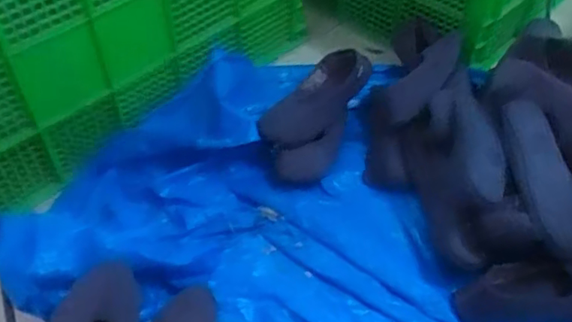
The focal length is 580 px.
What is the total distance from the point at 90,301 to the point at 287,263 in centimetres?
32.0

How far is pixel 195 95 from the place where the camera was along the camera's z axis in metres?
1.102

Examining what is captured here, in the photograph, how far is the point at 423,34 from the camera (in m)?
1.293

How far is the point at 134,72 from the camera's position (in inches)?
40.94

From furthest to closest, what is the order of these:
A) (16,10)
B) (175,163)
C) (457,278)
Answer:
(175,163) > (457,278) > (16,10)

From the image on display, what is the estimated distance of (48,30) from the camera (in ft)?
2.877

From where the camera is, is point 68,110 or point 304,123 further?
point 304,123

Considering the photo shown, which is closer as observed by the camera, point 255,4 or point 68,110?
point 68,110

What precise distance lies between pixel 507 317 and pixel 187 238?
0.519 meters

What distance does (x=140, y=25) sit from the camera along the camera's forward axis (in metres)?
1.003

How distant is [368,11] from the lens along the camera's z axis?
1.347 metres

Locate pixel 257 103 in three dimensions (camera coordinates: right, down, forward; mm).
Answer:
(-59, -117, 1182)

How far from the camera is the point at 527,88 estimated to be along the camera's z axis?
964mm

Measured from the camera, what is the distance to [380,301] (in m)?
0.914

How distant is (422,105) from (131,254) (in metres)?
0.584

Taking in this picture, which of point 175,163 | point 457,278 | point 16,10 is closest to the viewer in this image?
point 16,10

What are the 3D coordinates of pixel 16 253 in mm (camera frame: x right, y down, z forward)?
(-367, 125, 791)

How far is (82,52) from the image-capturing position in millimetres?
937

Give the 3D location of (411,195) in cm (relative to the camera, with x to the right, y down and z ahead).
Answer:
(22.4, 6.2, 103.3)

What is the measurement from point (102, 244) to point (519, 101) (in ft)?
2.274

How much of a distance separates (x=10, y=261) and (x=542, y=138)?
79.4cm

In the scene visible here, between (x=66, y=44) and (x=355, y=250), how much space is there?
1.869 ft

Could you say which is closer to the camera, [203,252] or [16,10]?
[16,10]
